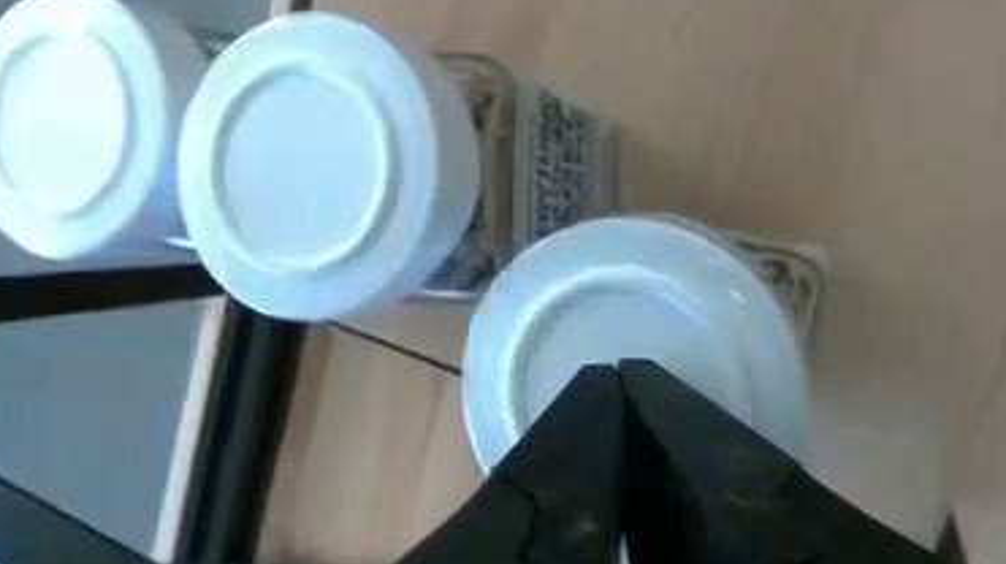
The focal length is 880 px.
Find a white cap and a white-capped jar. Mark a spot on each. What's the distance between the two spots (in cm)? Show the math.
White cap: pixel (326, 142), depth ≈ 12.1 cm
White-capped jar: pixel (85, 71), depth ≈ 13.4 cm
Difference in the image plane ≈ 4.2 cm
Depth difference = 13.4 - 12.1 = 1.3 cm
Straight-line distance = √(difference in the image plane² + depth difference²) = √(4.2² + 1.3²) = 4.4 cm
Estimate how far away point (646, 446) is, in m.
0.087
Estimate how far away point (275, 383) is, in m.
0.294
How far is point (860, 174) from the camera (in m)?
0.198
